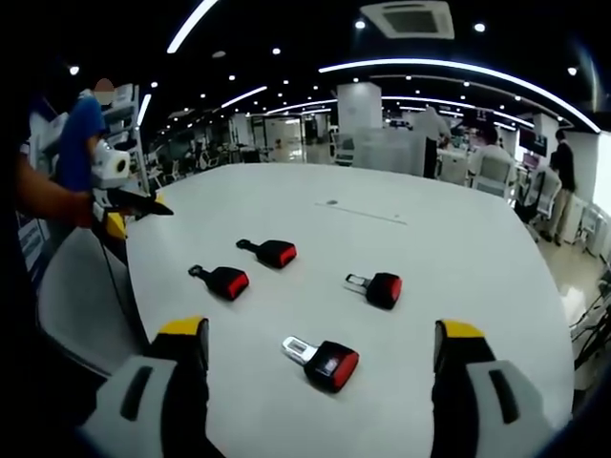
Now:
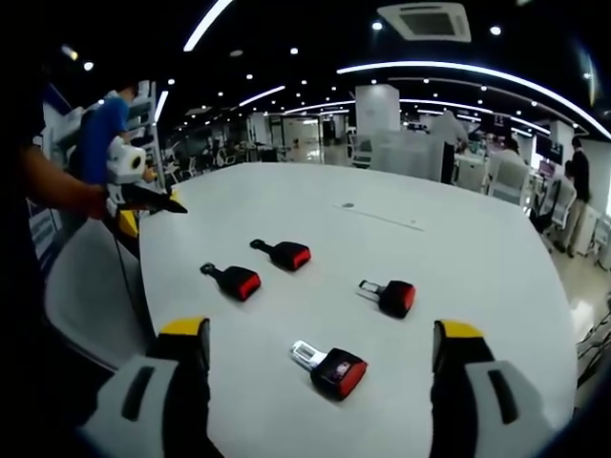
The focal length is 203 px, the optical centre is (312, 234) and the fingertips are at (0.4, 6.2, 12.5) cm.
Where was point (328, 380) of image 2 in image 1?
[322, 372]
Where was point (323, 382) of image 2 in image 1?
[317, 375]
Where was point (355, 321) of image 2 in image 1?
[344, 313]
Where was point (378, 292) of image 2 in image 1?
[365, 285]
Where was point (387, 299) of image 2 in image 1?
[373, 291]
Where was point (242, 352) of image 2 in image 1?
[235, 351]
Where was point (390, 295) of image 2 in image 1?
[377, 287]
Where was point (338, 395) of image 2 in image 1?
[332, 387]
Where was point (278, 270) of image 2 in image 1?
[265, 268]
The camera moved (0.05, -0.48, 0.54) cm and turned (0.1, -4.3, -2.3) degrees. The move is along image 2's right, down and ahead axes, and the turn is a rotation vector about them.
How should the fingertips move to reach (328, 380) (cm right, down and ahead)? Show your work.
In image 1: (322, 372)
Lens distortion: too large to triangulate
Depth: about 16.2 cm
Right of the camera: about 1.5 cm
Down from the camera: about 14.5 cm
Offset = (right, down, depth) - fingertips = (1.5, 14.5, 16.2) - (0.4, 6.2, 12.5) = (1.1, 8.3, 3.7) cm
Between the fingers? no
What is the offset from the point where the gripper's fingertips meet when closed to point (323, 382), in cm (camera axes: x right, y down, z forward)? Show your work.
In image 1: (317, 375)
Lens distortion: too large to triangulate
Depth: about 16.3 cm
Right of the camera: about 1.0 cm
Down from the camera: about 14.8 cm
Offset = (right, down, depth) - fingertips = (1.0, 14.8, 16.3) - (0.4, 6.2, 12.5) = (0.6, 8.6, 3.8) cm
Between the fingers? no
